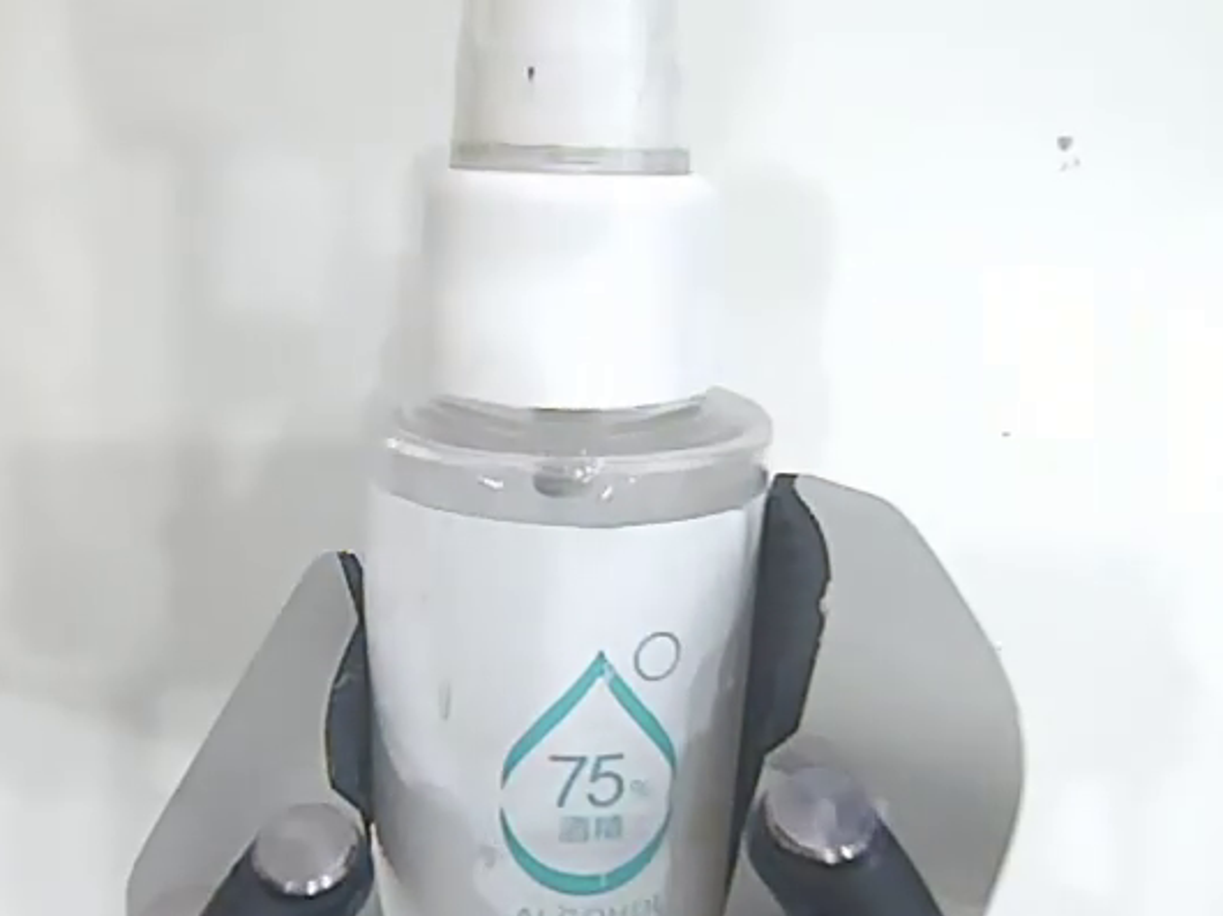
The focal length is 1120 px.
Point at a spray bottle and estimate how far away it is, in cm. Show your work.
Pixel: (568, 499)
Endpoints: (370, 505), (756, 541)
Apparent span = sqrt((756 - 370)^2 + (541 - 505)^2) = 388 px
Real span ≈ 3.6 cm
Distance = focal length * real span / apparent span = 1120 * 3.6 / 388 = 10.4 cm
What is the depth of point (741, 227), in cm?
16.4
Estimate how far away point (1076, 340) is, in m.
0.158
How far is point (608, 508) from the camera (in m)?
0.096
